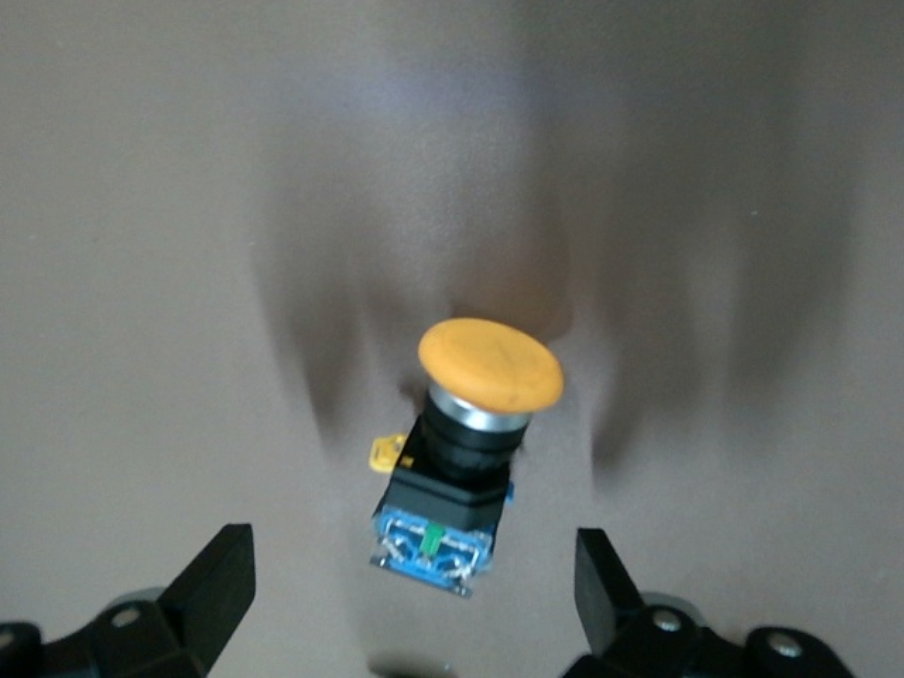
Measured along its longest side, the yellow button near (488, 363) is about 3.7 cm.
